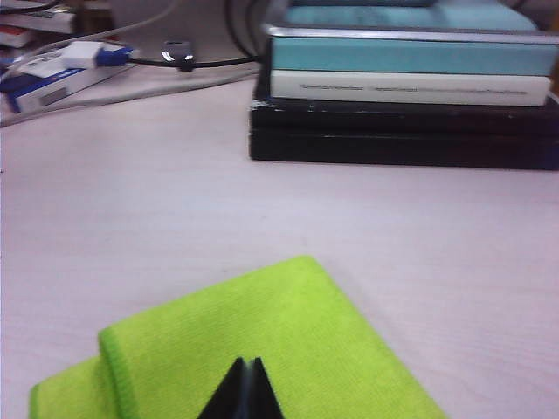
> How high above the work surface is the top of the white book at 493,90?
0.070 m
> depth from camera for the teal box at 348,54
0.366 m
